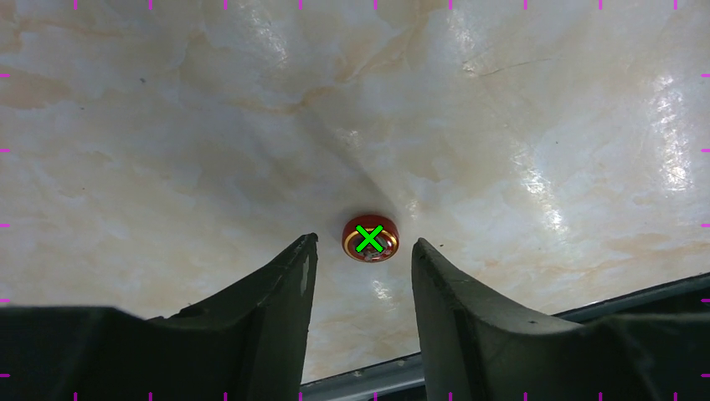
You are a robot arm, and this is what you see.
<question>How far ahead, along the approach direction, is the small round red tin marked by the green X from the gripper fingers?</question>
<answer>approximately 0.4 in</answer>
